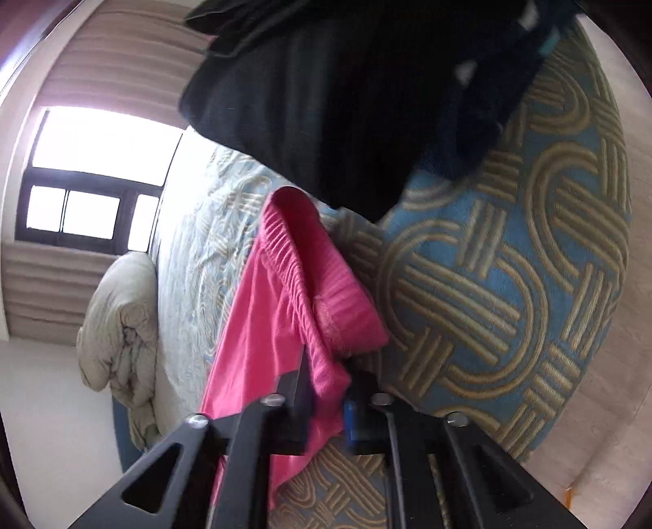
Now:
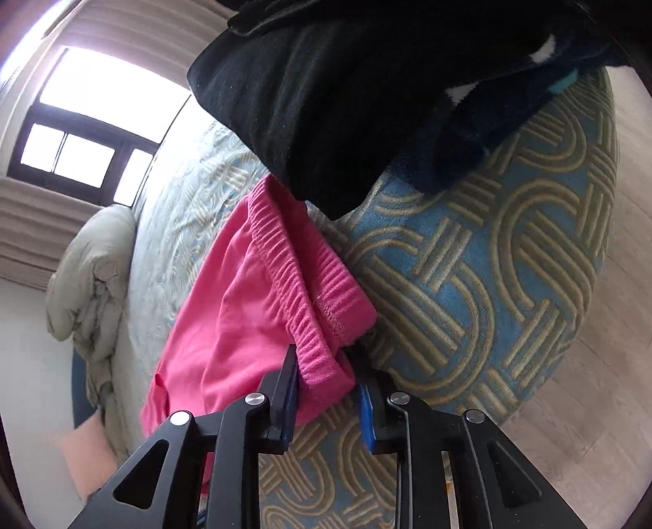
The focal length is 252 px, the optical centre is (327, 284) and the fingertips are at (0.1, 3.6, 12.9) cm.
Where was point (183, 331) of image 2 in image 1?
[223, 365]
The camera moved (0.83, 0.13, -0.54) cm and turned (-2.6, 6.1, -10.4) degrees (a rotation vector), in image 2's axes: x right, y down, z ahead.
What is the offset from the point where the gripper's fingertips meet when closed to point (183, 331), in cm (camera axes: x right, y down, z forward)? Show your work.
Match in image 1: (223, 365)
Lens distortion: too large to triangulate
Depth by eye ≈ 22.0 cm
Right of the camera ≈ -14.4 cm
Down from the camera ≈ 4.6 cm
Offset = (right, down, depth) - fingertips = (-14.4, 4.6, 22.0) - (0.1, 3.6, 12.9) = (-14.5, 1.0, 9.1) cm
Between the fingers? no
